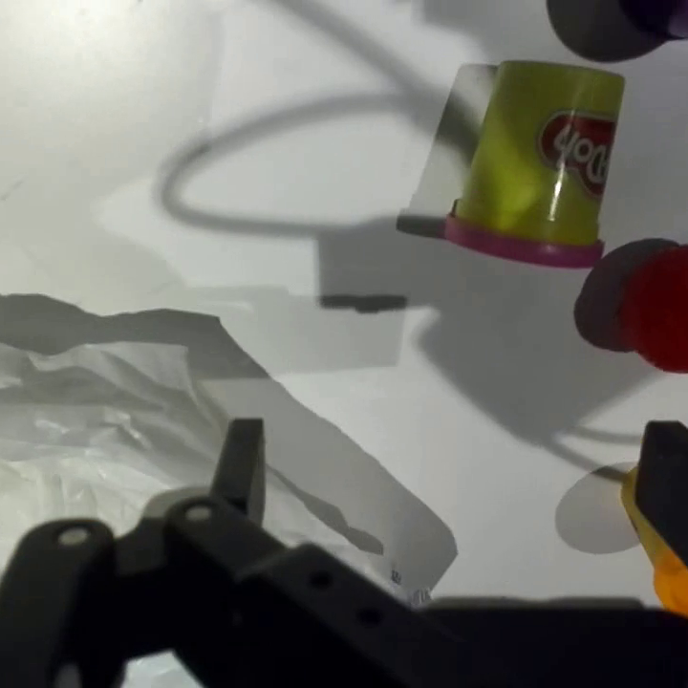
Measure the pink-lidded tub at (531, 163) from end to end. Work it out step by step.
Actual span ≈ 5.7 cm
Edges: (521, 261), (547, 63)
Apparent span = sqrt((547 - 521)^2 + (261 - 63)^2) = 200 px
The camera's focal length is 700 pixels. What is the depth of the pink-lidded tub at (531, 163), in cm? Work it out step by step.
Distance = focal length * actual span / apparent span = 700 * 5.7 / 200 = 19.9 cm
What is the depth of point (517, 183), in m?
0.21
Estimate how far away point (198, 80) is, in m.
0.23
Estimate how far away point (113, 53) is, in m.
0.22
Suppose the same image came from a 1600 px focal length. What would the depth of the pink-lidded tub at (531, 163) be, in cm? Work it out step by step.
Distance = focal length * actual span / apparent span = 1600 * 5.7 / 200 = 45.6 cm
